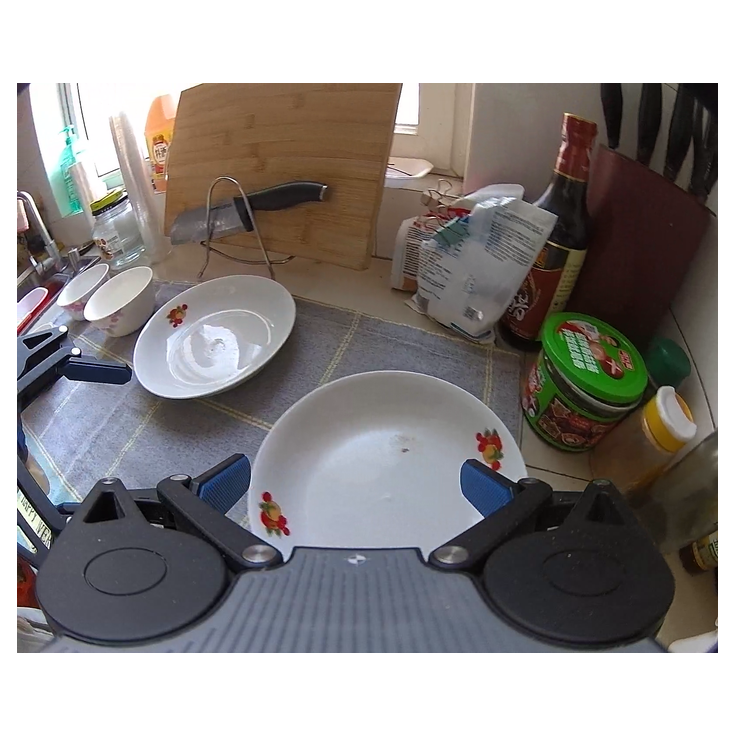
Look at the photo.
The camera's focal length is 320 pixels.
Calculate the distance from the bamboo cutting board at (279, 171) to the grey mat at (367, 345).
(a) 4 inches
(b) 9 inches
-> (b) 9 inches
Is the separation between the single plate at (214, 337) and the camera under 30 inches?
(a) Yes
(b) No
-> (a) Yes
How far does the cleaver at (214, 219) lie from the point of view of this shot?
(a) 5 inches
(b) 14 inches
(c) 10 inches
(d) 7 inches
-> (b) 14 inches
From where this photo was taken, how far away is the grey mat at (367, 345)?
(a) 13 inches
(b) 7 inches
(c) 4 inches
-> (a) 13 inches
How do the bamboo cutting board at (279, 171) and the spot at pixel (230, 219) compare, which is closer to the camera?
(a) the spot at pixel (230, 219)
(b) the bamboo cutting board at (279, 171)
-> (b) the bamboo cutting board at (279, 171)
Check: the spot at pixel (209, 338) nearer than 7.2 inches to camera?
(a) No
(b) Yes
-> (a) No
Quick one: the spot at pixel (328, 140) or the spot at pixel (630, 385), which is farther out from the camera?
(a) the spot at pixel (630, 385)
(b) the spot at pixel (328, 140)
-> (b) the spot at pixel (328, 140)
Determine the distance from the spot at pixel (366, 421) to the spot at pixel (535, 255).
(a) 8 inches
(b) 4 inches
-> (a) 8 inches
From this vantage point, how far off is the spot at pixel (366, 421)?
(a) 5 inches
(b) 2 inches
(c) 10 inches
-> (c) 10 inches
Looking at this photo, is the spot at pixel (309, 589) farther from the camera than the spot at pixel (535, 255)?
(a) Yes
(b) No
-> (b) No
